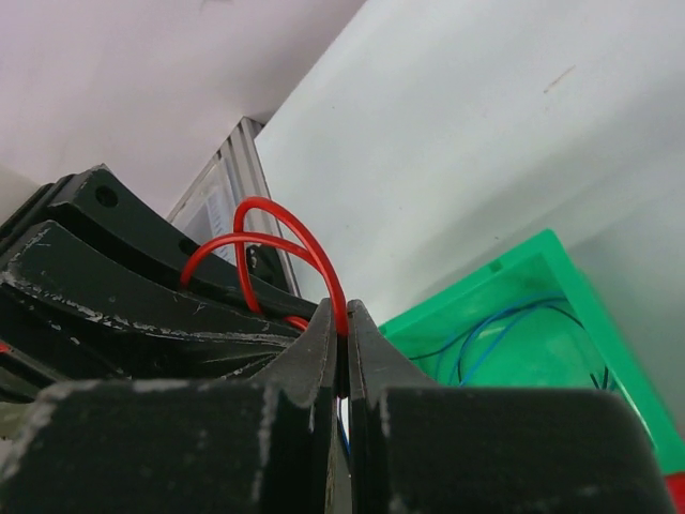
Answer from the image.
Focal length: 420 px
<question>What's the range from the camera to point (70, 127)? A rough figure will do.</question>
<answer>I'd say 53 centimetres.</answer>
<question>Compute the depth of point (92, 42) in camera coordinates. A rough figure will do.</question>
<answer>46 centimetres, roughly.</answer>
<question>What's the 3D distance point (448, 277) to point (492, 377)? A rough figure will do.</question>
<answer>My estimate is 8 centimetres.</answer>
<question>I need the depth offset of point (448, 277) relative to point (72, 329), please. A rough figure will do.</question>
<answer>21 centimetres farther.</answer>
